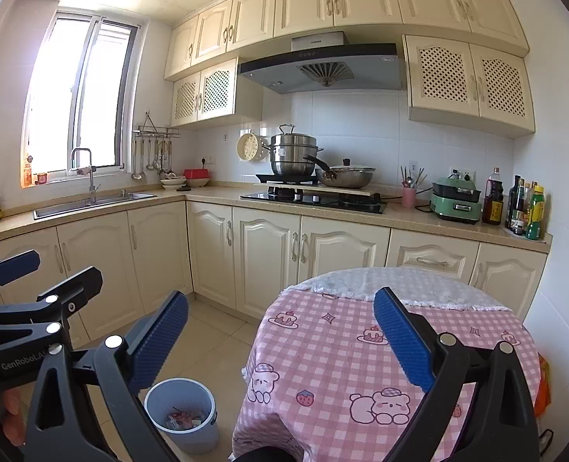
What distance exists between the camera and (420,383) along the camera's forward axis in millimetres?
67

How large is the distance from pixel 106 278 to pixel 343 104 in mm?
1787

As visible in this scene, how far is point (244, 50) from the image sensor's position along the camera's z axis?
4.018 feet

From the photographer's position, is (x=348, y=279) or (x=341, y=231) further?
(x=341, y=231)

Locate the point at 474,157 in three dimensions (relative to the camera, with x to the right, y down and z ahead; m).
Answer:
(1.166, -0.437, 1.066)

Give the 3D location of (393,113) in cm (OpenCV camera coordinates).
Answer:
(68.9, -73.4, 126.4)

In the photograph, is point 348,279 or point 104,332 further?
point 104,332

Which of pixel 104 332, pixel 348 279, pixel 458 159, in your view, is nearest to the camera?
pixel 348 279

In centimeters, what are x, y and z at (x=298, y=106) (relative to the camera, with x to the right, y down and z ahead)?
(10.3, -89.5, 155.2)

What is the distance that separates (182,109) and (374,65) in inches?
60.46

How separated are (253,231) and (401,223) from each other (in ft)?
2.39

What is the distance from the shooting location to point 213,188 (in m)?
1.86

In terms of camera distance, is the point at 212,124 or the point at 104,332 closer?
the point at 104,332

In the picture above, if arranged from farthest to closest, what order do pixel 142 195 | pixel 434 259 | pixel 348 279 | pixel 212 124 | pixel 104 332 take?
1. pixel 212 124
2. pixel 142 195
3. pixel 104 332
4. pixel 434 259
5. pixel 348 279

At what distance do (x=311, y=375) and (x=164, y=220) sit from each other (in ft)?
4.36

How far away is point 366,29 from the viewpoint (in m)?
0.86

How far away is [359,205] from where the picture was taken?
1166 millimetres

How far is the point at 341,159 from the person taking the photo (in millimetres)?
1491

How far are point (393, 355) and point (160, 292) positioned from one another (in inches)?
56.90

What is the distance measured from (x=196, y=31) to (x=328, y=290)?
2.06 metres

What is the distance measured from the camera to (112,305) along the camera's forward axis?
3.433 feet

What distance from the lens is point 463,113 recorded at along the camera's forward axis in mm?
820

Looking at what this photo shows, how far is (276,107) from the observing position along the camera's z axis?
5.353 feet
